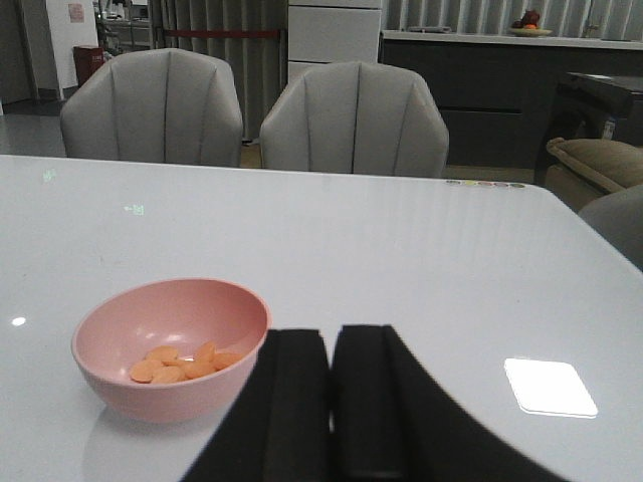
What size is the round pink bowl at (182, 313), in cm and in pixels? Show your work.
Actual size ≈ 12.9 cm
Edge pixels: (85, 379), (270, 317)
Size in pixels = √((270 - 85)² + (379 - 317)²) = 195 px
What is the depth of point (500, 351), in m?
0.435
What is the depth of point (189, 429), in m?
0.341
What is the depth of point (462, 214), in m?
0.735
